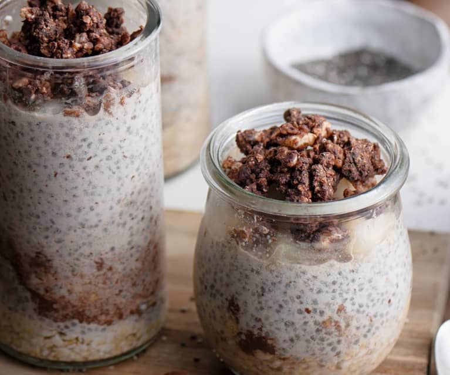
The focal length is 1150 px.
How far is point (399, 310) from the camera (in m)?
0.489
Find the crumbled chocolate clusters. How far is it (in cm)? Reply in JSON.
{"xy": [302, 174], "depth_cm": 45.8}
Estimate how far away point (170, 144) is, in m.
0.643
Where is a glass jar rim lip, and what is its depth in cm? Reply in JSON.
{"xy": [314, 207], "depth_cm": 44.9}
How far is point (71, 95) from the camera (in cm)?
45.7
